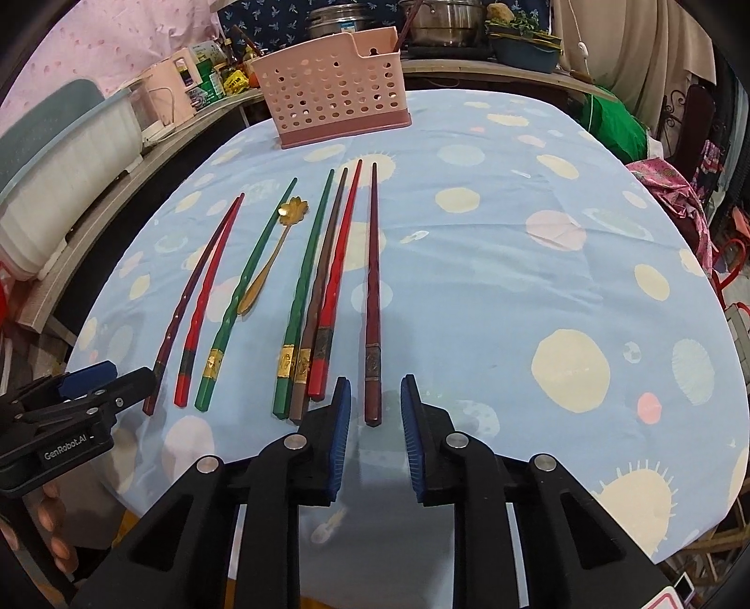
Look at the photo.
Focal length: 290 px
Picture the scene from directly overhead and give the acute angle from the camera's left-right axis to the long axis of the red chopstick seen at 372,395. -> 89 deg
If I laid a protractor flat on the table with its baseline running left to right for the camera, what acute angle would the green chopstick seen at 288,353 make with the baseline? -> 82 deg
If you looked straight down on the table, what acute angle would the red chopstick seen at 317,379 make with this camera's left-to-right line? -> 82 deg
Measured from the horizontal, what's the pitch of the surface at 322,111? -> 89 deg
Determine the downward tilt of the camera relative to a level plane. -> 53 deg
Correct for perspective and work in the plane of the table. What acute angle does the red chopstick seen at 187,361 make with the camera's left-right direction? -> 74 deg
